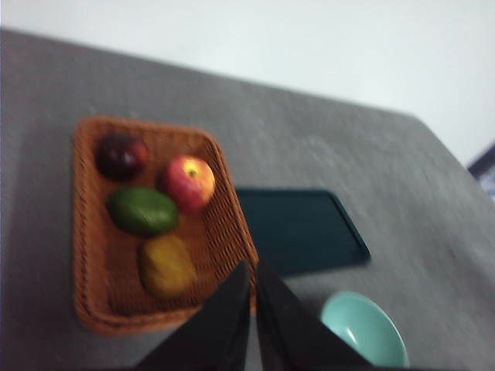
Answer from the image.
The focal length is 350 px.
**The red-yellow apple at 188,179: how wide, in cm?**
It measures about 7.0 cm.

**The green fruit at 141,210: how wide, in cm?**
It measures about 5.6 cm.

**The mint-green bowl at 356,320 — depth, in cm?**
I'd say 47.3 cm.

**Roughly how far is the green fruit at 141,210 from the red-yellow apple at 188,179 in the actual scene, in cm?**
Looks like 7.0 cm.

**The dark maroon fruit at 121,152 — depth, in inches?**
The camera is 17.3 in from the dark maroon fruit at 121,152.

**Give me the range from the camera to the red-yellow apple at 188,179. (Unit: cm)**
Approximately 44.1 cm.

